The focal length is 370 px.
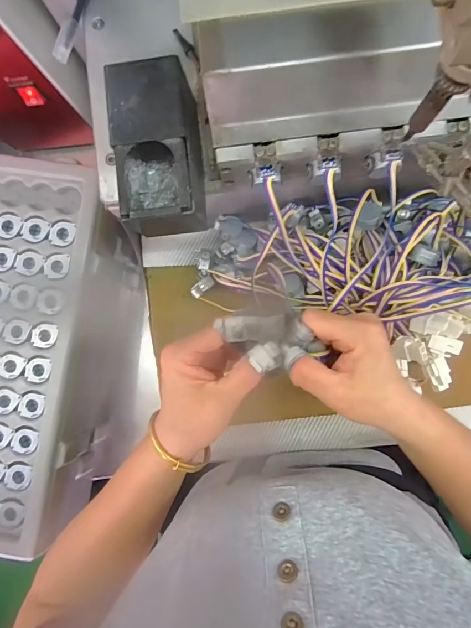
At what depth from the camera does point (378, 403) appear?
0.245m

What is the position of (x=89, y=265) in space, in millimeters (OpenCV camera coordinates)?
(-148, -50, 386)

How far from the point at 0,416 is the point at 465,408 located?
494 mm

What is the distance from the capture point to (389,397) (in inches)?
9.72

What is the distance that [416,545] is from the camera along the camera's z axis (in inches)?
8.40

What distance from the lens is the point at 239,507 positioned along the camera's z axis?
10.13 inches

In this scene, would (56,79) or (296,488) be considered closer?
(296,488)

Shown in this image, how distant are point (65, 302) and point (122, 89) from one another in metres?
0.215

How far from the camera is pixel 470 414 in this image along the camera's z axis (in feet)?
1.337

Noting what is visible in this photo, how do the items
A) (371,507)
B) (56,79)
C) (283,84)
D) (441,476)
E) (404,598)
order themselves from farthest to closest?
(56,79) > (283,84) > (441,476) > (371,507) > (404,598)

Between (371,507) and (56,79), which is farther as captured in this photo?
(56,79)

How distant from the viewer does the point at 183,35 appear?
0.311 meters

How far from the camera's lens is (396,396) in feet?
0.816

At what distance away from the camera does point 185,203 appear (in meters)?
0.260

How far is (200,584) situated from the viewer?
0.224 meters

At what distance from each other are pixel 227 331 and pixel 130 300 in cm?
28.5

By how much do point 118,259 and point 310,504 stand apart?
1.079ft

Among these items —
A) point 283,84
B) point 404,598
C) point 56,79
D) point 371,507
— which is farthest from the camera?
point 56,79

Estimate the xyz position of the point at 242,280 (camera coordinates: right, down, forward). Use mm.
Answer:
(9, -37, 406)

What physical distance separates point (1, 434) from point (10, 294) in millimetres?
143

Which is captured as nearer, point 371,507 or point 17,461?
point 371,507

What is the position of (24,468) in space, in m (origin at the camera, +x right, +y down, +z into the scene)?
(-0.213, 0.156, 0.392)

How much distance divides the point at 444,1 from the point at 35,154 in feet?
1.764
